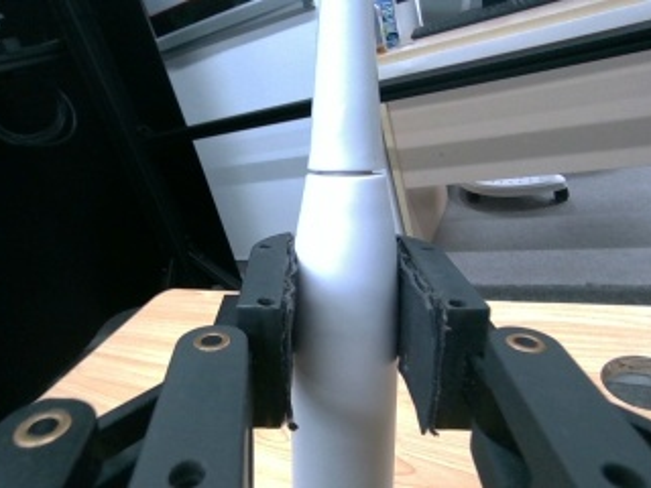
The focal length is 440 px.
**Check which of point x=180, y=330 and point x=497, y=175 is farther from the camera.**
point x=497, y=175

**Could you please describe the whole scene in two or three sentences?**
A black two-fingered gripper is holding a smooth, white, upright object that narrows towards the top. Below it is a light wood-grain tabletop, and behind it are pale panels, a dark bar and a grey floor. The left side of the background is very dark.

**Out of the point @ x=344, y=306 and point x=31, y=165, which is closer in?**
the point @ x=344, y=306

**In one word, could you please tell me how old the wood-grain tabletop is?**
Unknown

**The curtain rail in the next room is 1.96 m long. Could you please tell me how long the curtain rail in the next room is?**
It is 1.96 m long.

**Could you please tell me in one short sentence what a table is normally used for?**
A table is normally used to support things on a flat, raised surface.

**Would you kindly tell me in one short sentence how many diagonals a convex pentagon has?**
A convex pentagon has five diagonals.

